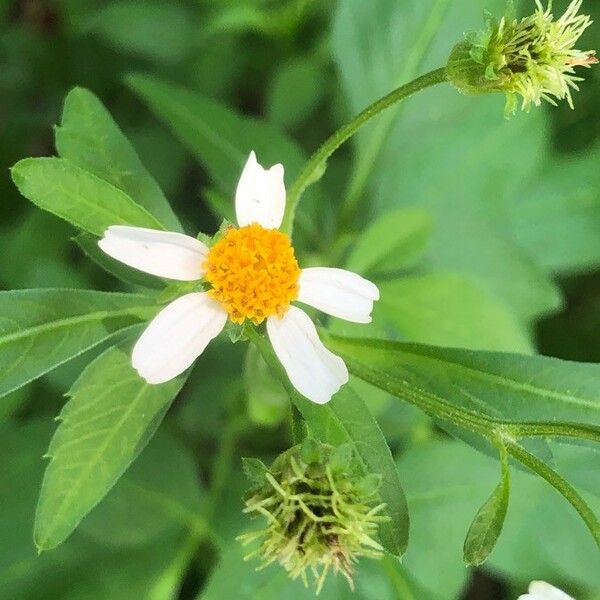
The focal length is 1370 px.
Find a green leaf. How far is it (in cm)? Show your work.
Location: (359, 437)
Edge pixels: (253, 329), (407, 543)
Apparent span = √((407 - 253)² + (543 - 329)²) = 264 px
Real span ≈ 2.6 cm
Depth = focal length × real span / apparent span = 1370 × 2.6 / 264 = 13.5 cm
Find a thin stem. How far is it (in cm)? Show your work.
Location: (347, 133)
Edge pixels: (281, 227), (445, 69)
Apparent span = √((445 - 281)² + (227 - 69)²) = 228 px
Real span ≈ 2.3 cm
Depth = focal length × real span / apparent span = 1370 × 2.3 / 228 = 13.8 cm
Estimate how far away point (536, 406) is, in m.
0.14
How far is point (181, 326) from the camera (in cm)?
13.3
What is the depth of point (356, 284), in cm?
13.7
